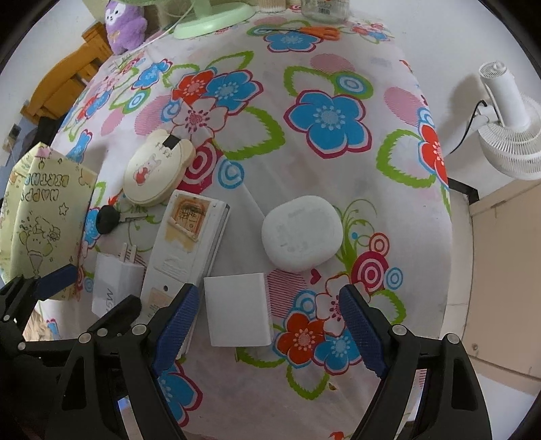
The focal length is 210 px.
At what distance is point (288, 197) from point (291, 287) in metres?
0.07

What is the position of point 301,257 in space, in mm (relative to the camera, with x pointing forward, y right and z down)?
(127, 20, 16)

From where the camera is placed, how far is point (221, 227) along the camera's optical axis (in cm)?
14.5

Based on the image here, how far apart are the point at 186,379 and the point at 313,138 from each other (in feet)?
0.75

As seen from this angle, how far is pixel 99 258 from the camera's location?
0.446 ft

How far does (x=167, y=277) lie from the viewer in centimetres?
13.0

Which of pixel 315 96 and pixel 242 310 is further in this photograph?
pixel 315 96

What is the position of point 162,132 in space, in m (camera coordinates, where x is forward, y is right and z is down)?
(0.173, -0.108, -0.099)

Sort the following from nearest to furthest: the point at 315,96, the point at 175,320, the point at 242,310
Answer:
the point at 175,320 → the point at 242,310 → the point at 315,96

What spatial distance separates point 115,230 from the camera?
16.5 centimetres

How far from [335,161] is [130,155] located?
0.21 metres

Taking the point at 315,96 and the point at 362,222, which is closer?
the point at 362,222

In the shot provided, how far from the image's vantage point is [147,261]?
6.10 inches

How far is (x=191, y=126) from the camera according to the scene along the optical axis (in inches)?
6.98

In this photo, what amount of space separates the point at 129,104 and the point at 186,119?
13.6 cm

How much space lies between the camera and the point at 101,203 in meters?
0.17

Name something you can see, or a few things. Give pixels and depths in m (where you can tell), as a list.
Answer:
- white rounded case (302, 232): 0.129 m
- plain white block (236, 308): 0.119 m
- white fan (507, 135)

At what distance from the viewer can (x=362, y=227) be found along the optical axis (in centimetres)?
14.2
